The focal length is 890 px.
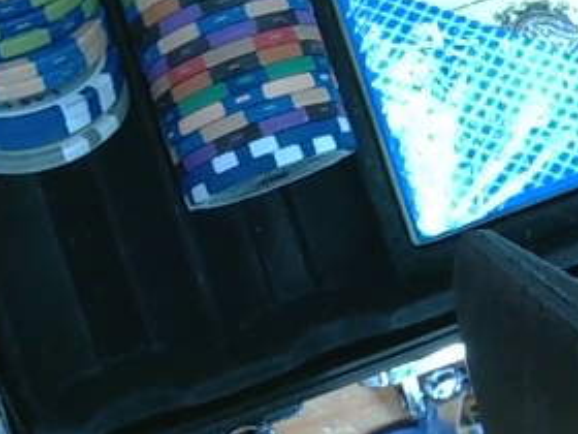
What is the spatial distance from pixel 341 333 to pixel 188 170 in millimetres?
48

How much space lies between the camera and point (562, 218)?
21.5 centimetres

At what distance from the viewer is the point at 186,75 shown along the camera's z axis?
0.179 meters

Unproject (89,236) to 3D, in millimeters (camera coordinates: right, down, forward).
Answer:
(-48, 5, 211)

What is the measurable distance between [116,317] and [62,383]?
0.020 m

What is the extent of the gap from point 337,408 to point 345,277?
38 millimetres

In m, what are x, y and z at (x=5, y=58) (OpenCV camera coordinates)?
(-0.057, -0.031, 0.172)

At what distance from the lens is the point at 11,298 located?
197 millimetres

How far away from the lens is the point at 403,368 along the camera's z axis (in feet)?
0.662

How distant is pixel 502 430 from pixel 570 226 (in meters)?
0.095

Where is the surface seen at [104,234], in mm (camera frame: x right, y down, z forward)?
(-45, 4, 211)

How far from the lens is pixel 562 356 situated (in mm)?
109

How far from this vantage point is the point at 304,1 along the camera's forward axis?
0.613ft

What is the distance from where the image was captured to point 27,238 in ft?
0.673

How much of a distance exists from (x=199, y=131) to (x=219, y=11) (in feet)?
0.081

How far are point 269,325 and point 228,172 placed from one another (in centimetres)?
4.2

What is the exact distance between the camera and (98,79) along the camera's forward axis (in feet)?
0.591

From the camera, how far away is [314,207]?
0.218m
